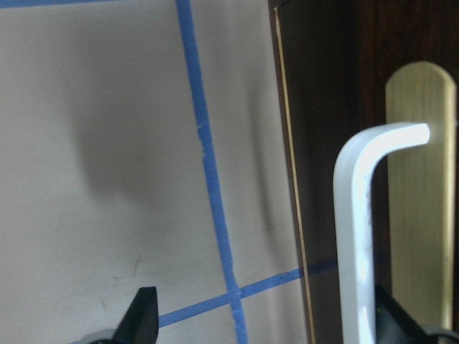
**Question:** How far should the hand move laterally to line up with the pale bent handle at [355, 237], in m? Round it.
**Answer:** right 0.04 m

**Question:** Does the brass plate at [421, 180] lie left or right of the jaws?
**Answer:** right

